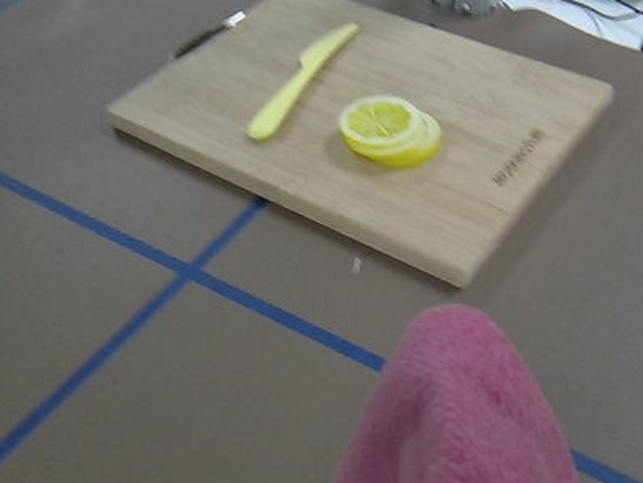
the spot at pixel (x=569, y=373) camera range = 17.0 in
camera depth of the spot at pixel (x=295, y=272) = 20.0 in
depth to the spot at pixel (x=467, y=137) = 22.4 in
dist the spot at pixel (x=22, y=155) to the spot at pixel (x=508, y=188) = 14.8 in
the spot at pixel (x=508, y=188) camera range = 20.7 in
